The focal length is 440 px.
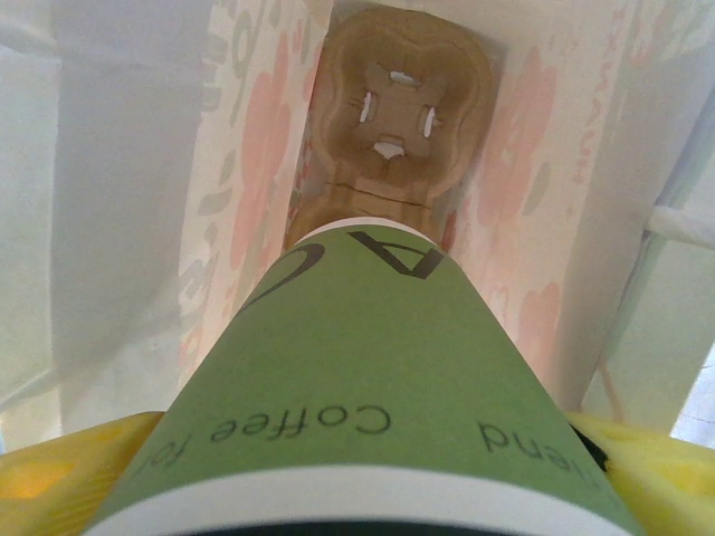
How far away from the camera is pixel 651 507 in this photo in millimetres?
61

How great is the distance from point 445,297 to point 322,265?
27mm

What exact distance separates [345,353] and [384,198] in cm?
21.3

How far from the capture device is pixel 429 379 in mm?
62

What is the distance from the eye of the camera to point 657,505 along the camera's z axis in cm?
6.0

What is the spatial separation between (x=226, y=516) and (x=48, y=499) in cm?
3.3

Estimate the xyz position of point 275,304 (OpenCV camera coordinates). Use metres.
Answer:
(-0.015, 0.007, 0.084)

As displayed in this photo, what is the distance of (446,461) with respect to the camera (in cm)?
4.9

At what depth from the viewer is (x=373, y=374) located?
0.061m

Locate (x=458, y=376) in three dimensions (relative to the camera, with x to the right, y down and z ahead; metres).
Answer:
(0.015, 0.016, 0.063)

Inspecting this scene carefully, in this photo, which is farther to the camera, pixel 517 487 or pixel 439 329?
pixel 439 329

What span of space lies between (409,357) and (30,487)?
2.55 inches

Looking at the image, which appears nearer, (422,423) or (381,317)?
(422,423)

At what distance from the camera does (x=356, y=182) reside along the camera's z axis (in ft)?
0.884

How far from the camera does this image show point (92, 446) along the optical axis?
0.246 ft

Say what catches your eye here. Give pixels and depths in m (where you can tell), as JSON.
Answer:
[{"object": "pulp cup carrier", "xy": [397, 101]}, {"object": "takeout coffee", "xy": [370, 369], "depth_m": 0.062}]

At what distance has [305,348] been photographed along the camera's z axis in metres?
0.068
